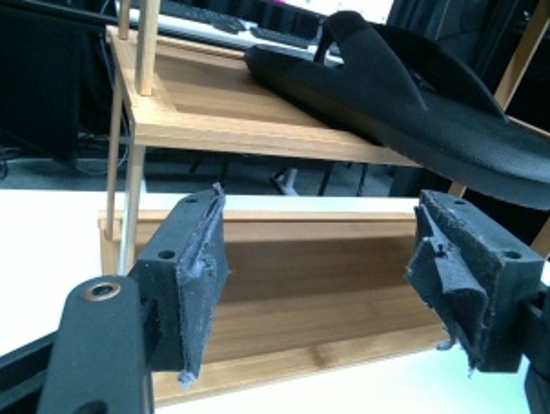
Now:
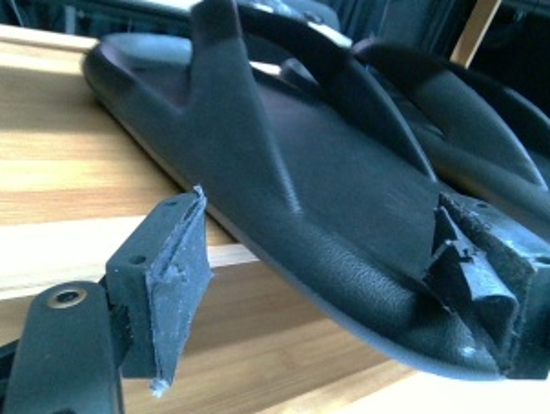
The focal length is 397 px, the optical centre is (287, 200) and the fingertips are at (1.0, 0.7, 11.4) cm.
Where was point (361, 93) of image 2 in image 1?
[451, 69]
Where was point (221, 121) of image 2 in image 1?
[369, 69]
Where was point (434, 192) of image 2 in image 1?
[509, 129]
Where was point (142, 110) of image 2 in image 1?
[303, 72]
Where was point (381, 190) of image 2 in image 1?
[470, 123]
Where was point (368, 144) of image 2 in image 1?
[456, 104]
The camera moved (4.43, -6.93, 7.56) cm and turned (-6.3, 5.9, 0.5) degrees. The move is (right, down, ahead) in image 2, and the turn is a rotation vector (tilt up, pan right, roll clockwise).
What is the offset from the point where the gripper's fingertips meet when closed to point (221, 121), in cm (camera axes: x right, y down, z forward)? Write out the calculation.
Same point in image 1: (369, 69)
Lens distortion: small
Without the rotation = (369, 69) rotated by (6.3, -5.9, -0.5) degrees = (328, 21)
Disparity in x = 328 - 221 = 107 px
Pixels from centre = 328 - 287 = 41 px
Depth = (focal length * move right - pixels from centre * move ahead) / disparity = (397 * 4.43 - 41 * 7.56) / 107 = (1758.71 - 309.96) / 107 = 1448.75 / 107 = 13.5 cm
Right of the camera = (x - centre x) * depth / focal length = (221 - 287) * 13.5 / 397 = -2.2 cm
Down from the camera = (y - centre y) * depth / focal length = (121 - 200) * 13.5 / 397 = -2.7 cm
From the fingertips = (right, down, depth) - fingertips = (-2.2, -2.7, 13.5) - (1.0, 0.7, 11.4) = (-3.2, -3.4, 2.1) cm
Is that point where the fingertips would close? no
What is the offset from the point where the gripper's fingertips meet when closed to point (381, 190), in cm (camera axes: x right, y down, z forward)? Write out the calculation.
Same point in image 1: (470, 123)
Lens distortion: small
Without the rotation = (470, 123) rotated by (6.3, -5.9, -0.5) degrees = (426, 79)
Disparity in y = 79 - 190 = -111 px
Pixels from centre = 79 - 200 = -121 px
Depth = (focal length * move down - pixels from centre * move ahead) / disparity = (397 * (-6.93) - (-121) * 7.56) / (-111) = (-2751.21 - (-914.76)) / (-111) = -1836.45 / (-111) = 16.5 cm
Right of the camera = (x - centre x) * depth / focal length = (381 - 287) * 16.5 / 397 = 3.9 cm
Down from the camera = (y - centre y) * depth / focal length = (190 - 200) * 16.5 / 397 = -0.4 cm
From the fingertips = (right, down, depth) - fingertips = (3.9, -0.4, 16.5) - (1.0, 0.7, 11.4) = (2.9, -1.1, 5.1) cm
Is that point where the fingertips would close? no
